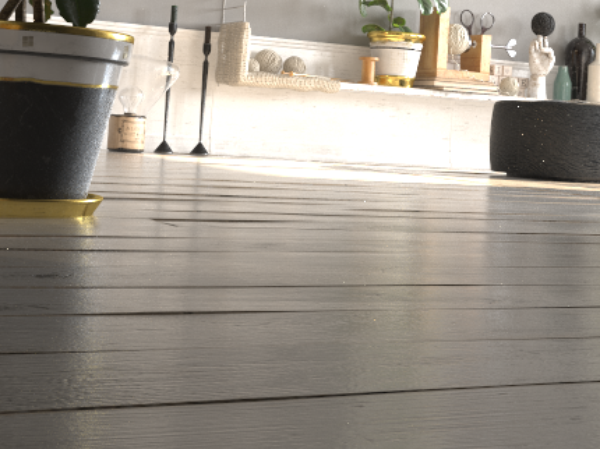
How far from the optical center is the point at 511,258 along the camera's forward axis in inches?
67.4

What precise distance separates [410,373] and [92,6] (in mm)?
1216

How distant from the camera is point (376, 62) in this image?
6.15 m

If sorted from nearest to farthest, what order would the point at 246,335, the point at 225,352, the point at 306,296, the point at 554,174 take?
the point at 225,352 < the point at 246,335 < the point at 306,296 < the point at 554,174

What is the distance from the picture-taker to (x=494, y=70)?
21.6 ft

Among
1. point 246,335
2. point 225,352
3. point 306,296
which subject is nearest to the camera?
point 225,352

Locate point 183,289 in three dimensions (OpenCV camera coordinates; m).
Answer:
(-0.11, 0.06, 1.24)

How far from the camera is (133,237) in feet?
5.62

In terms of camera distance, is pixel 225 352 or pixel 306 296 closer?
pixel 225 352

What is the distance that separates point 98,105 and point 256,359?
3.80ft

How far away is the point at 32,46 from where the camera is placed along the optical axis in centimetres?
186

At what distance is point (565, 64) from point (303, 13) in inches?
63.6

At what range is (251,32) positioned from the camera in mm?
6078

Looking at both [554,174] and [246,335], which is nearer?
[246,335]

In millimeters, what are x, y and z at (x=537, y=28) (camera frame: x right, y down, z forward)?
(1291, -1054, 6577)

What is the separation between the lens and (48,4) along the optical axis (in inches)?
83.9

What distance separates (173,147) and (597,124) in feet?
6.65

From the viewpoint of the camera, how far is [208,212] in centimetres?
225

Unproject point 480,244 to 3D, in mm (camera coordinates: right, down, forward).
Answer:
(278, 31, 1909)

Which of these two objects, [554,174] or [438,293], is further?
[554,174]

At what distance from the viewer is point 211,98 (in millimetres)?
6019

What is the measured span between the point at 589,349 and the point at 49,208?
1.12 m

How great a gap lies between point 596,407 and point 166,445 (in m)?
0.29
